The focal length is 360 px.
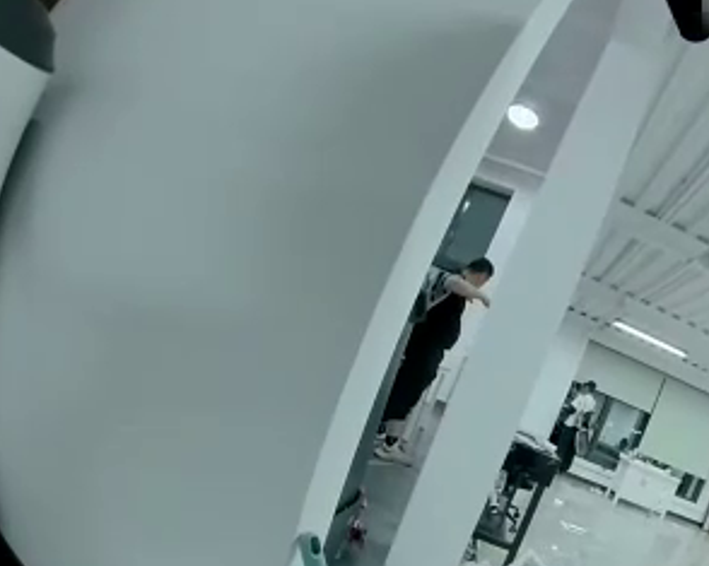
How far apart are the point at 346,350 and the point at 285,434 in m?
0.104

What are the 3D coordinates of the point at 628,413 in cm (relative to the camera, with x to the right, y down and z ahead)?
(353.7, 158.0, 364.0)

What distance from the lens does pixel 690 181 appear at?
1826mm

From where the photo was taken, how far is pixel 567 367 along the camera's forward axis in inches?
176.63

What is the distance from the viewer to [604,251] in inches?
129.71

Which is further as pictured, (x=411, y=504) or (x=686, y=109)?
(x=686, y=109)

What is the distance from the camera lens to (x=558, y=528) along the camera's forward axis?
231.8cm

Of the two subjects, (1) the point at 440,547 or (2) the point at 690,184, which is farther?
(2) the point at 690,184

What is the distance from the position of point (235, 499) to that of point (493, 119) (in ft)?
1.715

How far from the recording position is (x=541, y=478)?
1.325 metres

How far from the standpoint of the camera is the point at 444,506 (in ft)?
3.274

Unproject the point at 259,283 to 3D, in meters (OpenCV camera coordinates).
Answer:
(-0.098, -0.002, 0.403)

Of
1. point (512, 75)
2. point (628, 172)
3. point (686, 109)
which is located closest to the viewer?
point (512, 75)

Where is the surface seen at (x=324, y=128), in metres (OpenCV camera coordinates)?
(-0.038, -0.169, 0.427)

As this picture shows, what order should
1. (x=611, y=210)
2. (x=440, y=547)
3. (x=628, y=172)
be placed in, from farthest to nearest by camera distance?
(x=611, y=210)
(x=628, y=172)
(x=440, y=547)

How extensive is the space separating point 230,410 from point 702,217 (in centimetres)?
314.8

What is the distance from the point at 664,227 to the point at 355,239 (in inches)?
122.42

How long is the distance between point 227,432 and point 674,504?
17.733 ft

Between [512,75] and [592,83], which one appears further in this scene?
[592,83]

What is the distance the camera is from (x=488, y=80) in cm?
37.4

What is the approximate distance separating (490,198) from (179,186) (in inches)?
290.05

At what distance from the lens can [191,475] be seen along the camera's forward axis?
0.387 meters

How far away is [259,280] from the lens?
0.403 m
